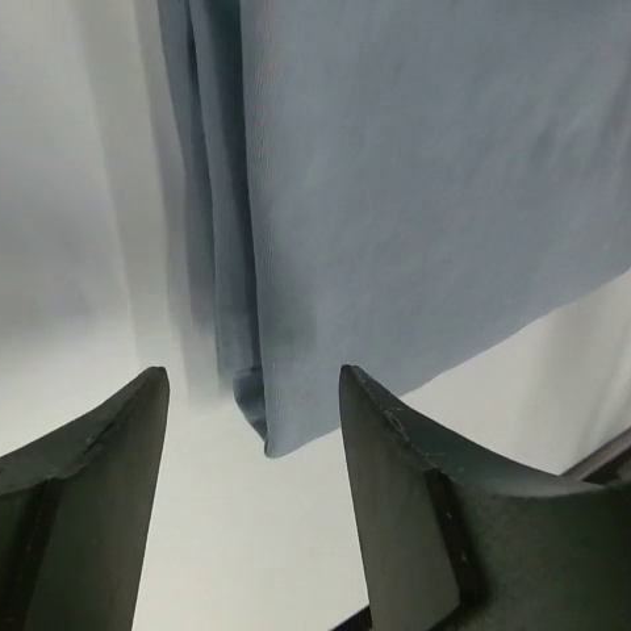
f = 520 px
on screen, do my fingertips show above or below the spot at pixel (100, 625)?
Above
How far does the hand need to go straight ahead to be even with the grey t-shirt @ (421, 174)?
7.4 cm
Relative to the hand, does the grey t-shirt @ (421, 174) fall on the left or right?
Right
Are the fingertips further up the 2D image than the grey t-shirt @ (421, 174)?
No
